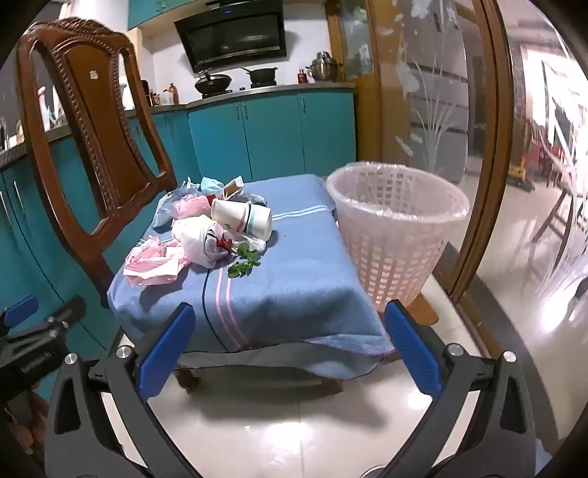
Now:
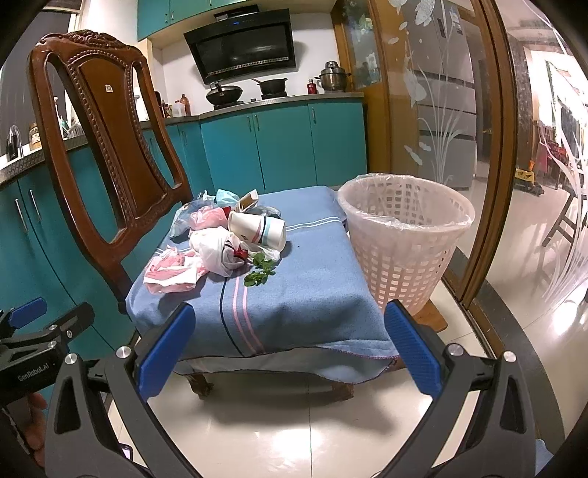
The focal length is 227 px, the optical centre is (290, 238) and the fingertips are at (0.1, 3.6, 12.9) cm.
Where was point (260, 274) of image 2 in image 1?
[245, 265]
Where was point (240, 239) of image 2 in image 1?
[224, 228]
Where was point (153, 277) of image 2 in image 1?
[133, 268]
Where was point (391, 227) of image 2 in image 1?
[383, 216]
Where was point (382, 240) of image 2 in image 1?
[372, 229]
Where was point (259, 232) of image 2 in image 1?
[244, 220]
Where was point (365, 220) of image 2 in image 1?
[355, 209]
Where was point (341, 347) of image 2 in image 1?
[331, 342]
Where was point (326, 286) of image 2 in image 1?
[314, 278]
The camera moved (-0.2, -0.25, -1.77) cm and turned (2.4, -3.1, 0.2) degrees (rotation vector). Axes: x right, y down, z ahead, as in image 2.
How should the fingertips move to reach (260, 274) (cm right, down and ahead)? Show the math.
In image 1: (245, 265)
Lens distortion: small
With the camera's turn undone = (245, 265) rotated by (-2.4, 3.1, -0.2) degrees = (258, 275)
Disparity in x = 258 - 260 = -2 px, too small to triangulate
Depth by eye ≈ 32.7 cm
Right of the camera = (x - centre x) * depth / focal length = (260 - 290) * 32.7 / 227 = -4.3 cm
Down from the camera = (y - centre y) * depth / focal length = (274 - 238) * 32.7 / 227 = 5.2 cm
Offset = (right, down, depth) - fingertips = (-4.3, 5.2, 32.7) - (0.1, 3.6, 12.9) = (-4.4, 1.6, 19.8) cm
Between the fingers? no
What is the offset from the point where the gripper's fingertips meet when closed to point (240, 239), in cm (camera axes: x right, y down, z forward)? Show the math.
In image 1: (224, 228)
Lens distortion: small
With the camera's turn undone = (224, 228) rotated by (-2.4, 3.1, -0.2) degrees = (237, 238)
Disparity in x = 237 - 240 = -3 px, too small to triangulate
Depth by eye ≈ 35.7 cm
Right of the camera = (x - centre x) * depth / focal length = (240 - 290) * 35.7 / 227 = -7.9 cm
Down from the camera = (y - centre y) * depth / focal length = (239 - 238) * 35.7 / 227 = 0.2 cm
Offset = (right, down, depth) - fingertips = (-7.9, 0.2, 35.7) - (0.1, 3.6, 12.9) = (-8.0, -3.4, 22.8) cm
Between the fingers? no
